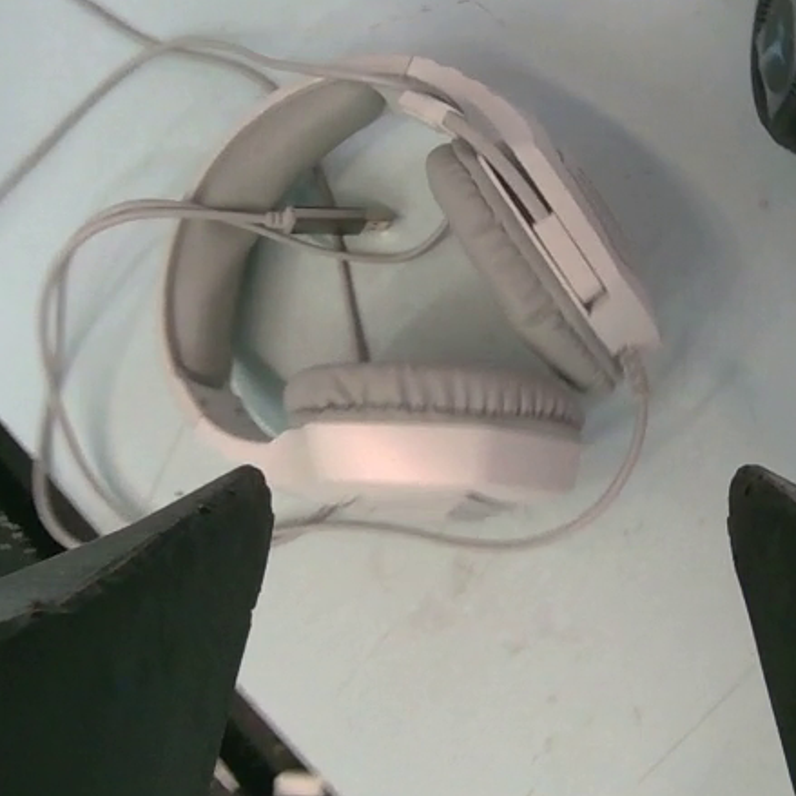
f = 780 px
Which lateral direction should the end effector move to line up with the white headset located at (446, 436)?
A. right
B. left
B.
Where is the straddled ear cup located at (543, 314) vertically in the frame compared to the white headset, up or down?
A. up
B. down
A.
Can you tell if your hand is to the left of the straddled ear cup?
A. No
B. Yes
B.
